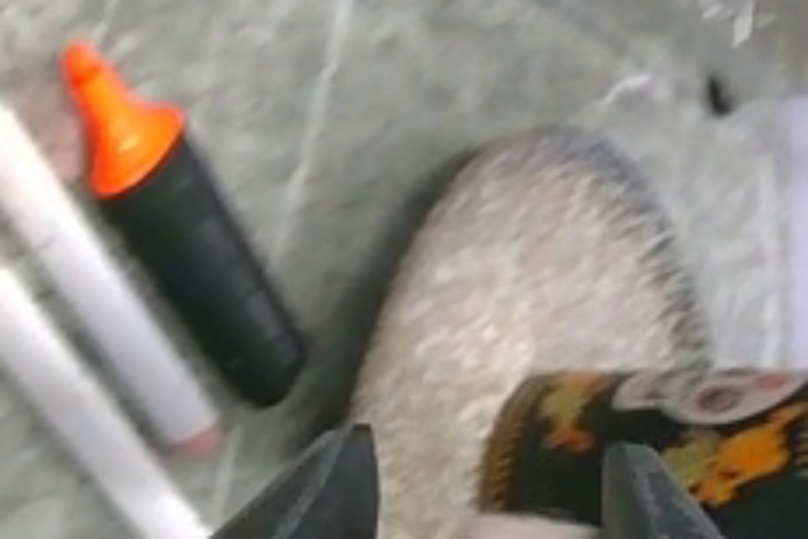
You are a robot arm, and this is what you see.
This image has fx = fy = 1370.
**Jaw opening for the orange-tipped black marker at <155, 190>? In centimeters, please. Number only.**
2.3

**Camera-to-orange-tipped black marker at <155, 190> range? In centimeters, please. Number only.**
29.3

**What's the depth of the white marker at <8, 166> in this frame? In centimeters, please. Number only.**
26.5

